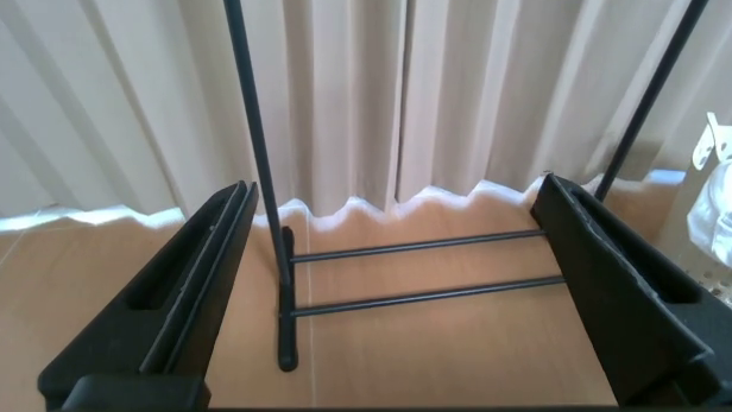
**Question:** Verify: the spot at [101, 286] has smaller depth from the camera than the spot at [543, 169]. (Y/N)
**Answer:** Y

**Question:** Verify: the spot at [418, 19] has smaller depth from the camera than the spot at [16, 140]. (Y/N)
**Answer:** Y

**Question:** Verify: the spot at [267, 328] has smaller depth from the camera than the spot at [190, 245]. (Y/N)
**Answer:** N

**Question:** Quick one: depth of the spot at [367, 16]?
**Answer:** 870 millimeters

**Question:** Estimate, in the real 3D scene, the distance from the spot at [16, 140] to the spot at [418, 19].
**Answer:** 1047 millimeters

